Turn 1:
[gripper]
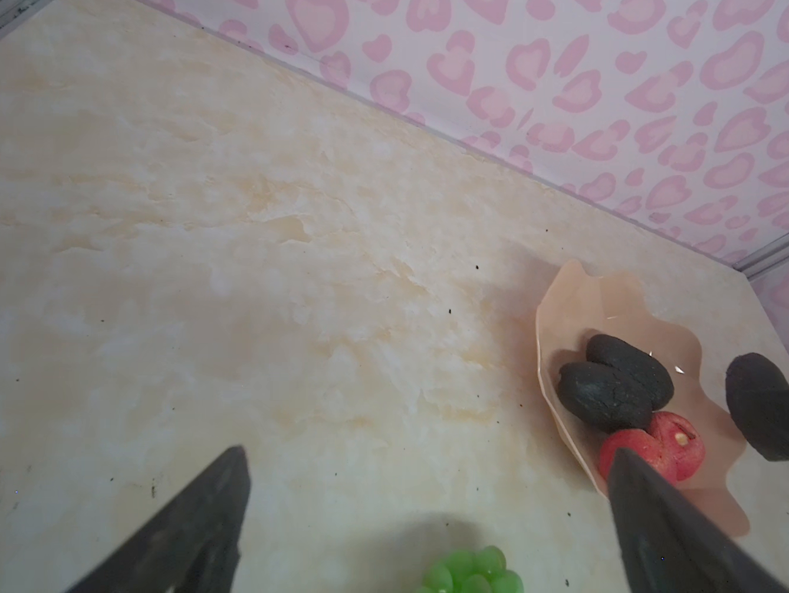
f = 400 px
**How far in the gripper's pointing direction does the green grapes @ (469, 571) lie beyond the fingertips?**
Close to 2.8 inches.

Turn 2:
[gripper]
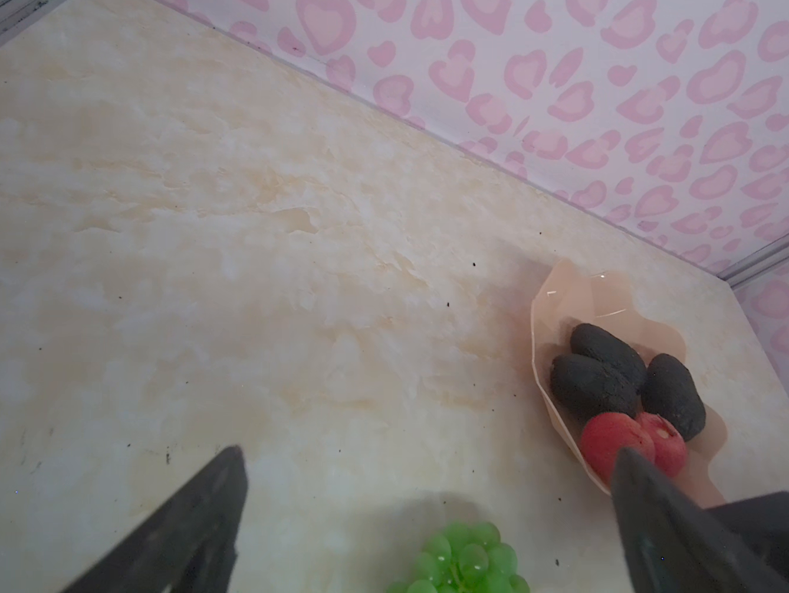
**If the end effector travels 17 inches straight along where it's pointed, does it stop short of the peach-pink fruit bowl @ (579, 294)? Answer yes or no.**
no

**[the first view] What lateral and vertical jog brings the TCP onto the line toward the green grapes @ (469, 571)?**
Approximately 1.0 inches right and 7.5 inches down.

